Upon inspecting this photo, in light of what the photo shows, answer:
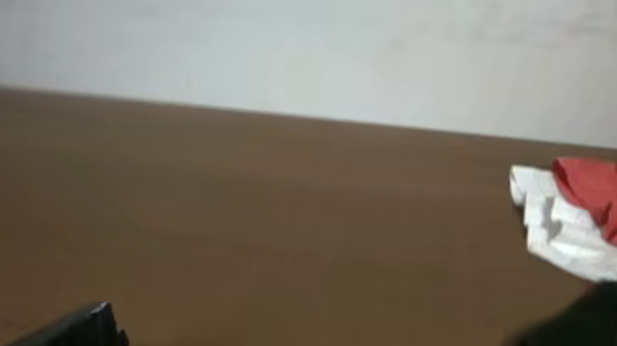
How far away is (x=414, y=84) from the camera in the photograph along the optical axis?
0.609 m

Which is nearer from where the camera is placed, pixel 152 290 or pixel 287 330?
pixel 287 330

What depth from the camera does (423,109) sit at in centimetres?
62.1

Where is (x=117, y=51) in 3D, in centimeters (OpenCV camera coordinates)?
(-24.1, -15.6, 70.2)

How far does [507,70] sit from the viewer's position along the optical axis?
1.872 feet

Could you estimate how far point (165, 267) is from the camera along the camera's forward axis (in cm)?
42.3

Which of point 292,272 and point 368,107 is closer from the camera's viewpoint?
point 292,272

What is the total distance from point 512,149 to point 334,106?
0.217 metres

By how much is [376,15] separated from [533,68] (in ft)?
0.602

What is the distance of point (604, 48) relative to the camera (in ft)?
1.736

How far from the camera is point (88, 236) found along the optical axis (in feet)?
1.513

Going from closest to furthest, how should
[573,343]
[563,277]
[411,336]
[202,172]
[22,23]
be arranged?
[573,343] → [411,336] → [563,277] → [202,172] → [22,23]

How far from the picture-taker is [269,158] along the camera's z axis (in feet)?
1.878

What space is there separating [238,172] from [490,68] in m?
0.297

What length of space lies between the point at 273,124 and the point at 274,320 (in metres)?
0.323

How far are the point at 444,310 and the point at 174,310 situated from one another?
0.605 ft

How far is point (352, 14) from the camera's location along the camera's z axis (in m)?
0.590

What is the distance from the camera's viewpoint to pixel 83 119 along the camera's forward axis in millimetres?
676

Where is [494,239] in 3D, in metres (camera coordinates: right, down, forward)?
(0.155, 0.056, 0.436)

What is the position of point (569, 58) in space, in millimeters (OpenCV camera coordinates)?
(283, -124, 544)

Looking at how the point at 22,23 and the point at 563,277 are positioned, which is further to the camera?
the point at 22,23

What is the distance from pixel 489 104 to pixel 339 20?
0.198 m

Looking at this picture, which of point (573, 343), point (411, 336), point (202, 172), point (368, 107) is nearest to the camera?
point (573, 343)
